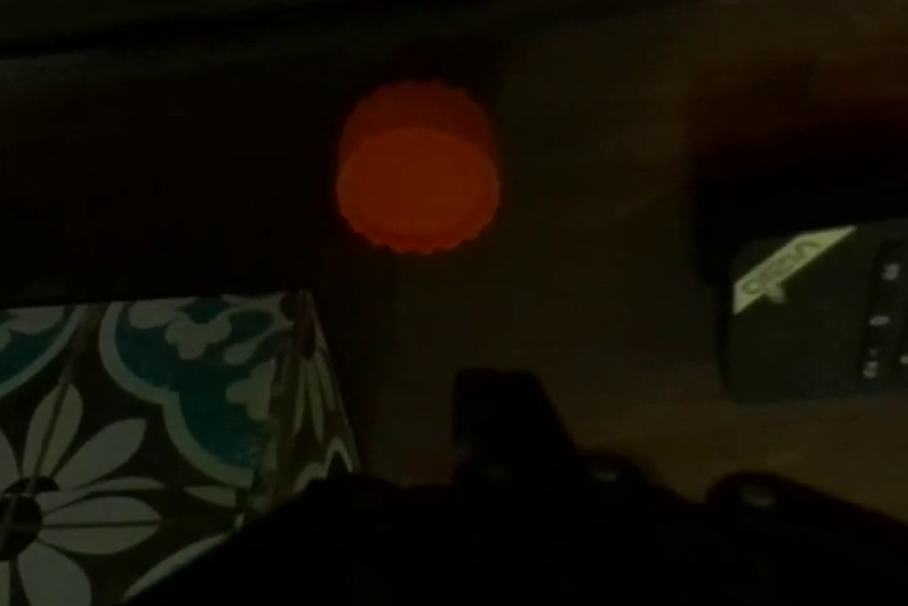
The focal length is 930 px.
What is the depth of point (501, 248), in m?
0.219
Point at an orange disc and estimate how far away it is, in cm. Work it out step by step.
Position in the image: (417, 177)
Edges: (414, 251), (424, 83)
Apparent size = √((424 - 414)² + (251 - 83)²) = 168 px
True size ≈ 3.3 cm
Depth = focal length × true size / apparent size = 930 × 3.3 / 168 = 18.3 cm
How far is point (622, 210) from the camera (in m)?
0.207
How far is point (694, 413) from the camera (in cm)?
25.9
